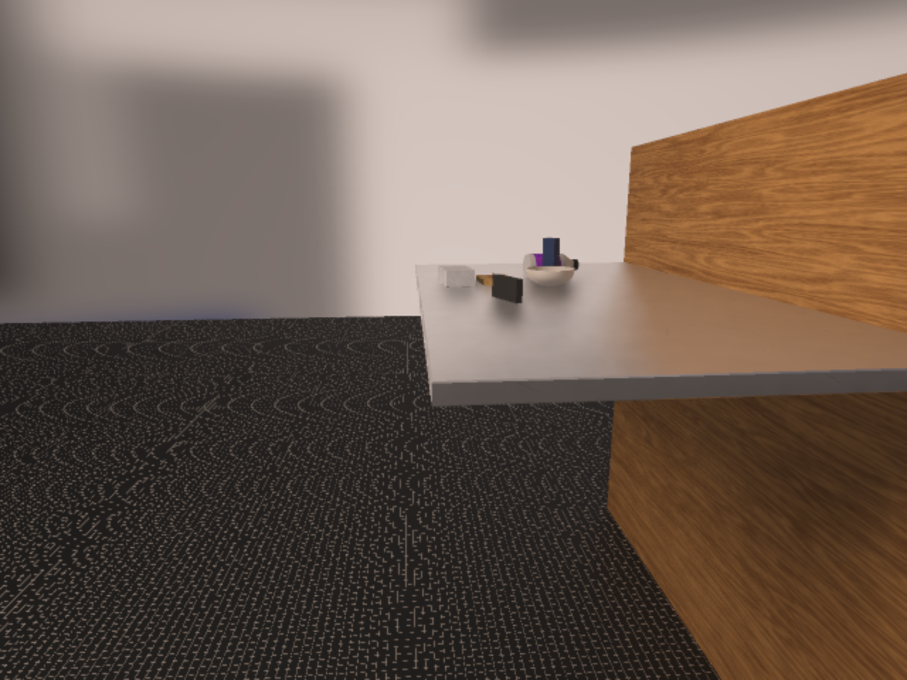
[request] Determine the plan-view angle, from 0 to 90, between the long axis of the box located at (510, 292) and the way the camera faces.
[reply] approximately 25°
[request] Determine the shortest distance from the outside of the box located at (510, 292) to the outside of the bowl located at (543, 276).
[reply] approximately 0.17 m
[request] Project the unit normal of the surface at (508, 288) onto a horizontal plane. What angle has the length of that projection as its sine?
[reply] approximately 90°
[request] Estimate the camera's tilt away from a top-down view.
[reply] approximately 77°
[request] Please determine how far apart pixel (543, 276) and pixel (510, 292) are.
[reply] approximately 0.23 m
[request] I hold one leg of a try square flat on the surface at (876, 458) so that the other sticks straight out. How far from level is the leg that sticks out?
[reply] approximately 0°
